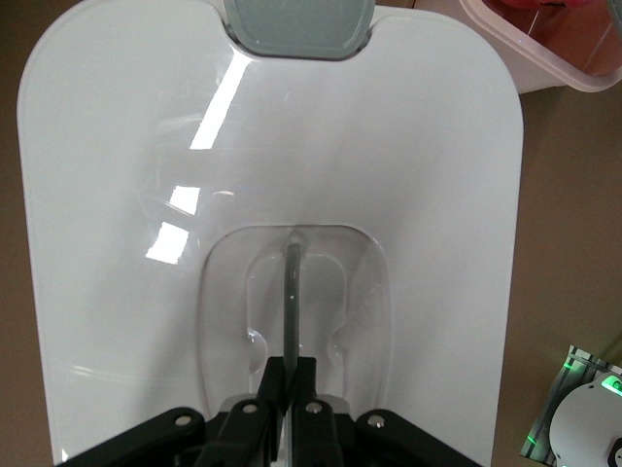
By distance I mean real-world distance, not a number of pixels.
Measure the straight-line distance from the spot at pixel (x=189, y=255) to the spot at pixel (x=224, y=269).
0.7 inches.
Measure how far the spot at pixel (x=204, y=410) and the spot at pixel (x=127, y=265) are from each other.
A: 1.7 inches
B: 3.1 inches
C: 0.9 inches
D: 5.7 inches
B
camera to the spot at pixel (x=224, y=269) distance pls
A: 6.9 inches
B: 13.6 inches
A
What's the camera's distance to the spot at pixel (x=189, y=255)?
A: 13.5 inches
B: 56.5 inches
C: 6.6 inches
D: 27.6 inches
C
Okay, the spot at pixel (x=373, y=81) versus the spot at pixel (x=544, y=213): which one's closer to the camera?
A: the spot at pixel (x=373, y=81)
B: the spot at pixel (x=544, y=213)
A
Is the spot at pixel (x=204, y=410) further back in the scene than the spot at pixel (x=193, y=448)?
A: No
B: Yes
B
i need the depth for the spot at pixel (x=127, y=265)
A: 13.5 inches
B: 61.8 inches
C: 28.9 inches
D: 6.3 inches
D
